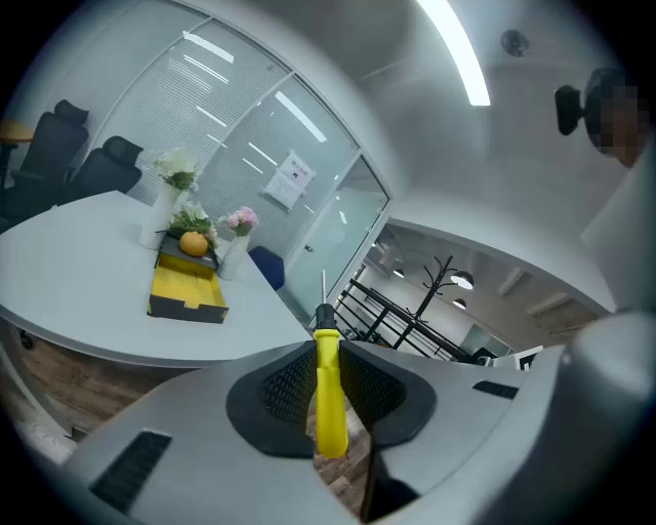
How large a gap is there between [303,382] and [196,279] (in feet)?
1.806

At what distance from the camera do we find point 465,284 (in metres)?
2.392

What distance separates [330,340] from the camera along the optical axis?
10.8cm

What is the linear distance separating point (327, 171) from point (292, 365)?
5.896ft

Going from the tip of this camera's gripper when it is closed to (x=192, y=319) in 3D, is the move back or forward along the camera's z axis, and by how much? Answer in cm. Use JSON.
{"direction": "forward", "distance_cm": 18.2}

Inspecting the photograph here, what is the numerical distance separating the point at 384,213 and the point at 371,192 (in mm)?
385

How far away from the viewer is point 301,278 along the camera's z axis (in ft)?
7.624

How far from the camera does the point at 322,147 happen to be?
4.523 feet

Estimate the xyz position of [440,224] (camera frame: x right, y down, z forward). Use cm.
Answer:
(145.9, -52.4, 168.9)

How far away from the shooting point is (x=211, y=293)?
0.430 meters

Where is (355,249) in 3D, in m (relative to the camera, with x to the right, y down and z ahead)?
(0.427, -0.225, 2.267)

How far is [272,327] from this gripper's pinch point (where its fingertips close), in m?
0.454

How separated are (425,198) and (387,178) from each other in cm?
65.5

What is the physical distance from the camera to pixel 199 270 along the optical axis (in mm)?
438

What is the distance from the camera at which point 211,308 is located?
0.320m

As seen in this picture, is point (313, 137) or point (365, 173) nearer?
point (313, 137)

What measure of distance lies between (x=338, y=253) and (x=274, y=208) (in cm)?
120.6

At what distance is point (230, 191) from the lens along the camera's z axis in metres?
1.115

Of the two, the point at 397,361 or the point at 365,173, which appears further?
the point at 365,173

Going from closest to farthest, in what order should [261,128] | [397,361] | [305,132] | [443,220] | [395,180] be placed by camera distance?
[397,361] < [261,128] < [305,132] < [443,220] < [395,180]

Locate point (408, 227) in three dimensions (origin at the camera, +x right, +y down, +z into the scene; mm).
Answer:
(1228, -566, 2123)

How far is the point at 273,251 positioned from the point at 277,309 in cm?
103.8

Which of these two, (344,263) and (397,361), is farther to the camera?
(344,263)

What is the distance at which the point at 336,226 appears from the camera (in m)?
2.165

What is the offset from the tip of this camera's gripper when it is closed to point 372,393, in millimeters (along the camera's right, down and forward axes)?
(17, 17, -42)

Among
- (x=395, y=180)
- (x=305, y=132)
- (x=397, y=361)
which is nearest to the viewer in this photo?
(x=397, y=361)

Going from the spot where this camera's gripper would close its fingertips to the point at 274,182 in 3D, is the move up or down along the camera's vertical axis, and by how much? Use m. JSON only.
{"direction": "up", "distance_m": 0.816}
